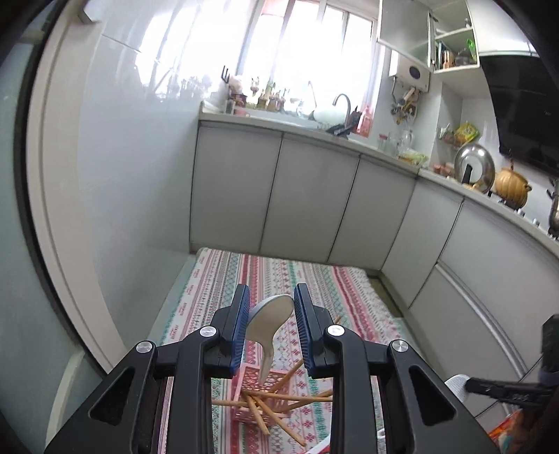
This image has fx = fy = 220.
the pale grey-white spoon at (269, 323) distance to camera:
12.7cm
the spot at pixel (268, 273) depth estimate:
66.3cm
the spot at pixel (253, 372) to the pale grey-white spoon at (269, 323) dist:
20.5cm
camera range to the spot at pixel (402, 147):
128.0cm
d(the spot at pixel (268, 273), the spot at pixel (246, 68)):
156.8cm
